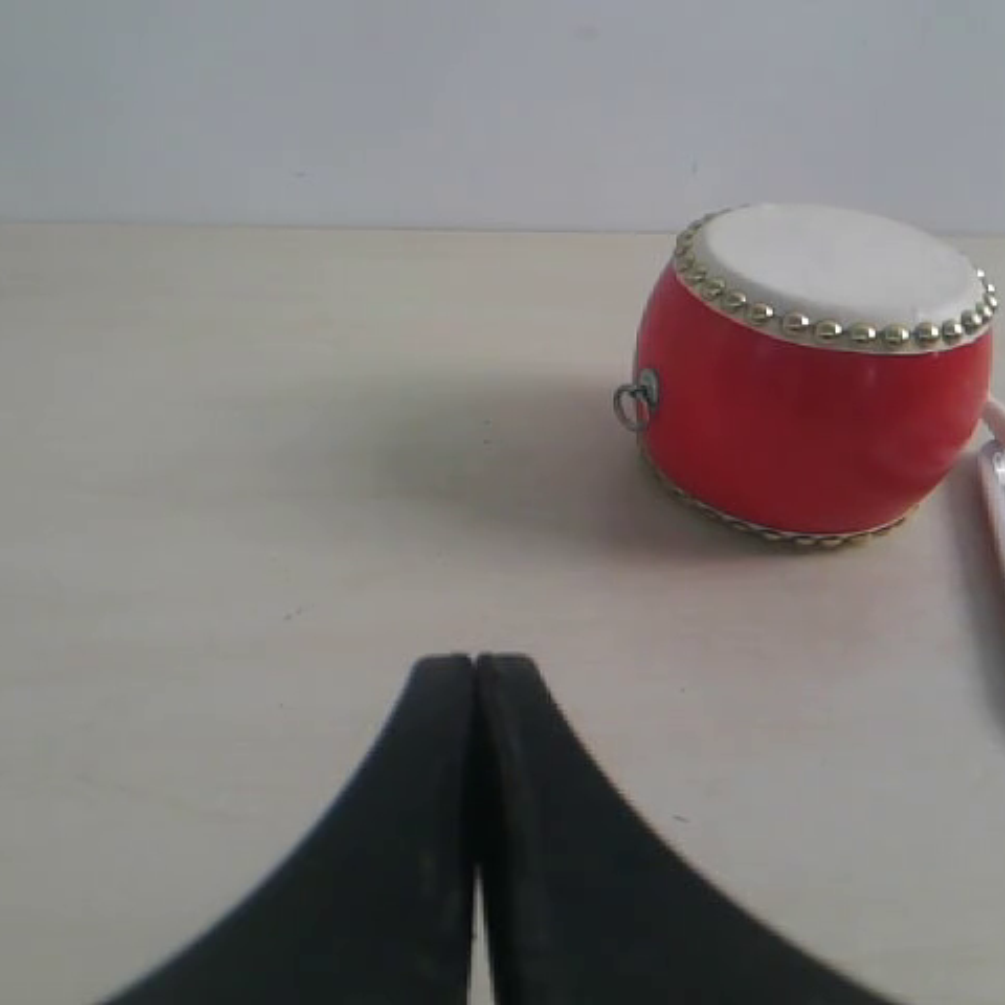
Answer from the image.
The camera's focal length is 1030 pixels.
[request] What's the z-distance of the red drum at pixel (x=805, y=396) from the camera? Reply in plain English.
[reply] The red drum at pixel (x=805, y=396) has a depth from the camera of 0.377 m.
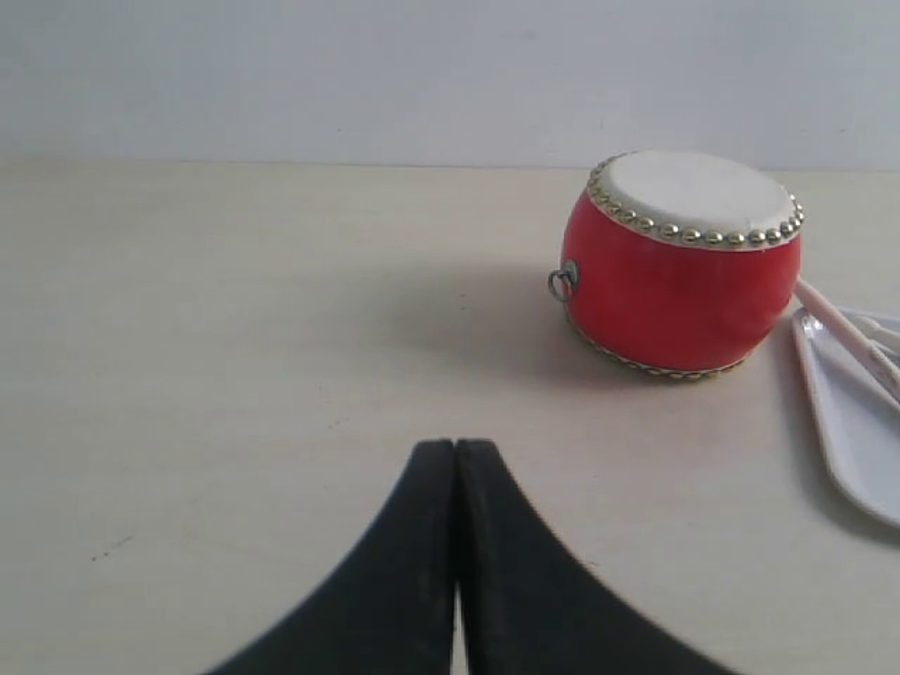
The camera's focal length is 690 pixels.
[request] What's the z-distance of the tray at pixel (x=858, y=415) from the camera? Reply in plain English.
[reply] The tray at pixel (x=858, y=415) has a depth from the camera of 0.407 m.
